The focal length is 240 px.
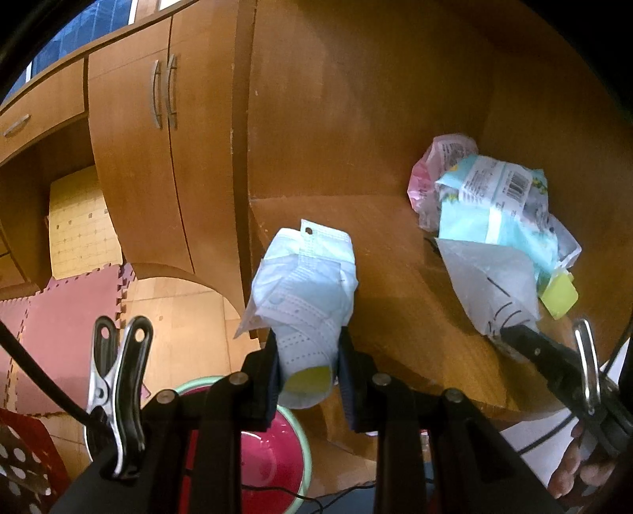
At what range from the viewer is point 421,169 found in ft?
0.915

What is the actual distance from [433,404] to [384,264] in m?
0.156

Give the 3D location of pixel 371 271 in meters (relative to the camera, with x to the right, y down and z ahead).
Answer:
(0.058, 0.008, 0.201)

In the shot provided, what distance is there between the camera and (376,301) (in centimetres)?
17.7

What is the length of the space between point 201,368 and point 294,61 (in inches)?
25.50

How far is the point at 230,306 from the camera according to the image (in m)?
0.685

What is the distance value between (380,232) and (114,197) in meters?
0.667

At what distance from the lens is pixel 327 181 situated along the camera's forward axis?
28.9 centimetres

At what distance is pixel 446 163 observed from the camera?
0.823 ft

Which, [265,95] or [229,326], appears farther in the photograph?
[229,326]

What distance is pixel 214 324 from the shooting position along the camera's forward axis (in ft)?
2.067

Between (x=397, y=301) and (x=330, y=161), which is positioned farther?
(x=330, y=161)

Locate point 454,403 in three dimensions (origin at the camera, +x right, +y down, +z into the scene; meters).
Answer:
(0.051, 0.048, 0.058)

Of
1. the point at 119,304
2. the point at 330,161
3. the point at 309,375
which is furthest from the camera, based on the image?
the point at 119,304

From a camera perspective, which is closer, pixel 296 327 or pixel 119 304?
pixel 296 327

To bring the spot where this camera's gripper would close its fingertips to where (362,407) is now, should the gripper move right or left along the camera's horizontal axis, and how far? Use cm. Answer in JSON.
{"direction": "right", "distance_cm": 2.0}

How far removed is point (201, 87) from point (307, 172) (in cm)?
26.3

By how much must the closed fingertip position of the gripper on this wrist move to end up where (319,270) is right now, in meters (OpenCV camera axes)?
(0.008, -0.030, 0.003)

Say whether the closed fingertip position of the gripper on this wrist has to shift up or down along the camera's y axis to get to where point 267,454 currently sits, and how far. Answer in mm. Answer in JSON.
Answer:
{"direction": "down", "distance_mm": 364}

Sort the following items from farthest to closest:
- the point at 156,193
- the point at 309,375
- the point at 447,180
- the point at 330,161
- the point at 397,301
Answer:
the point at 156,193 → the point at 330,161 → the point at 447,180 → the point at 397,301 → the point at 309,375

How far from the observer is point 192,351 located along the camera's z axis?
0.559m

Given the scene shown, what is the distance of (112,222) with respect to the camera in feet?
1.747

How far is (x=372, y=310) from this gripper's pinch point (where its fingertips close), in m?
0.065

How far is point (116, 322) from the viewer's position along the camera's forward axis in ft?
1.802

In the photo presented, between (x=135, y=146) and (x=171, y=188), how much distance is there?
0.146 meters

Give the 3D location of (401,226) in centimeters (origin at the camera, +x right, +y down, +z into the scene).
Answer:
(11.5, -4.3, 26.2)

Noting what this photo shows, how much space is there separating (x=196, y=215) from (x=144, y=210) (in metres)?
0.184
